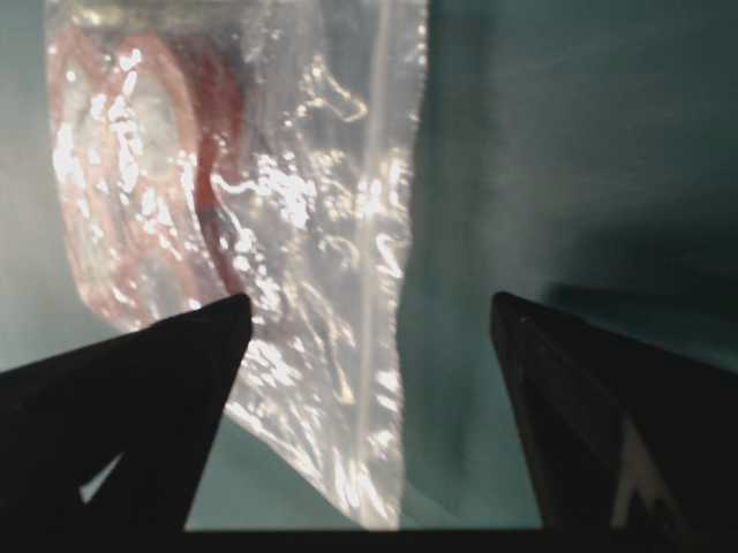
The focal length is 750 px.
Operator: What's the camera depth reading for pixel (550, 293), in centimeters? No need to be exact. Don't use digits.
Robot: Fifteen centimetres
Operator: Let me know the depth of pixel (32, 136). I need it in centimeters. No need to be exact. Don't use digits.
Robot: Thirty-seven centimetres
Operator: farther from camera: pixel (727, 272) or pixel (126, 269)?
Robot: Pixel (126, 269)
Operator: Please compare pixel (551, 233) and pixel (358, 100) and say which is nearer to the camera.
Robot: Pixel (551, 233)
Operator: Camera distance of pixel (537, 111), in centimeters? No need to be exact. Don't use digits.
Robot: Fifteen centimetres
